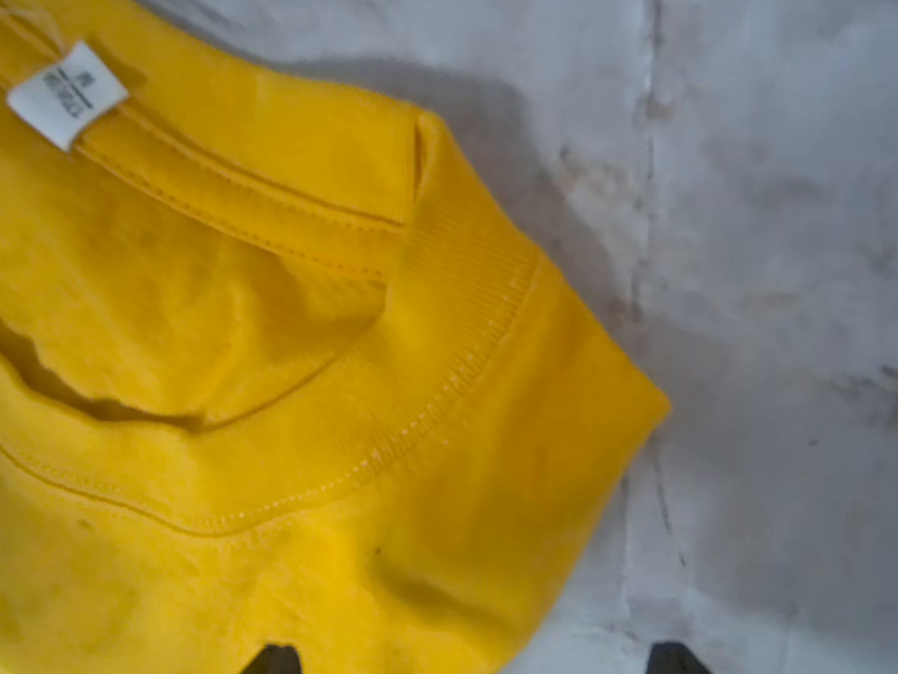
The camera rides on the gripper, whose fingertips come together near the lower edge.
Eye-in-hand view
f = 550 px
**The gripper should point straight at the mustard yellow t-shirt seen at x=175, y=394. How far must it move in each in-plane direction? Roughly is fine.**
Left 0.06 m; up 0.03 m

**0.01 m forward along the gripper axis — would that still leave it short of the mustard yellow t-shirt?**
Yes

